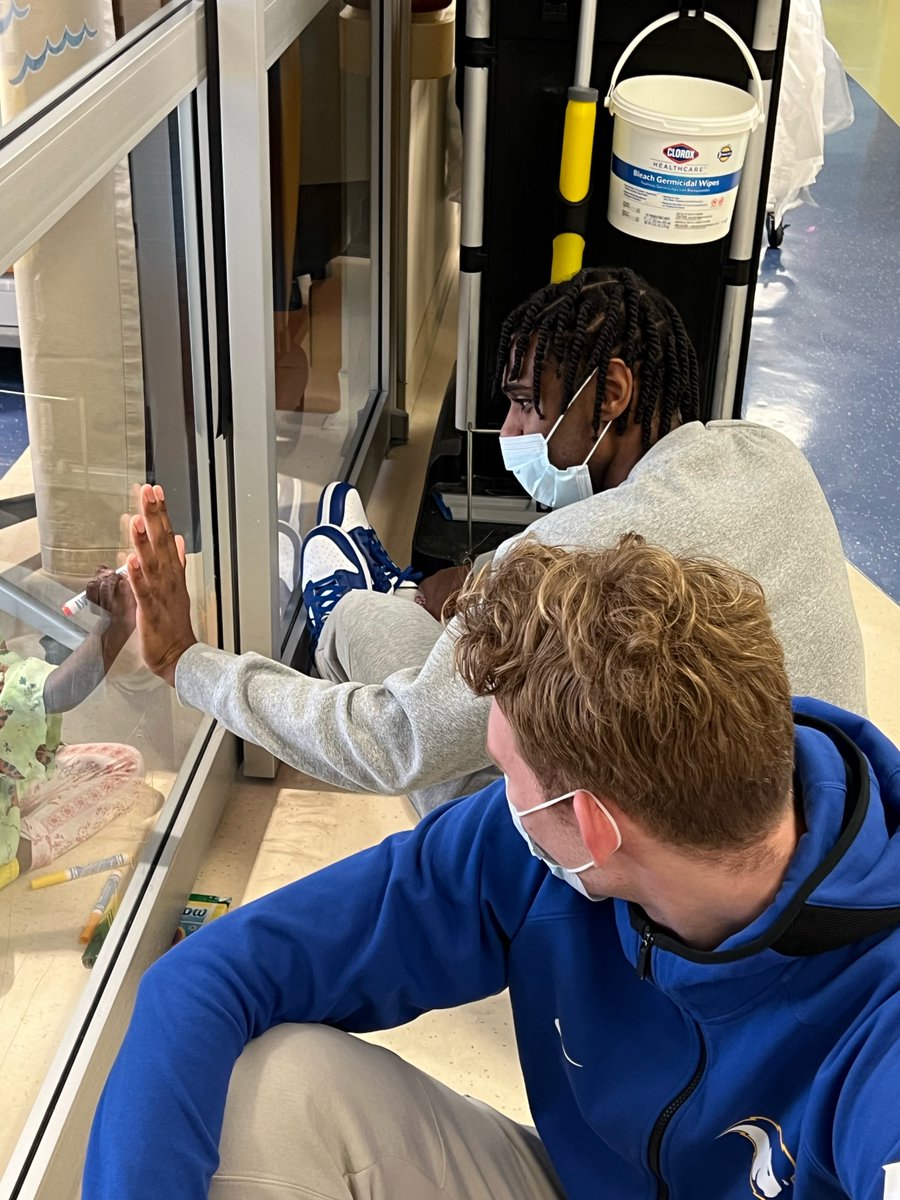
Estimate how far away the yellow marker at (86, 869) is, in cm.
159.0
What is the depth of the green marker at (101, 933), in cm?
164.0
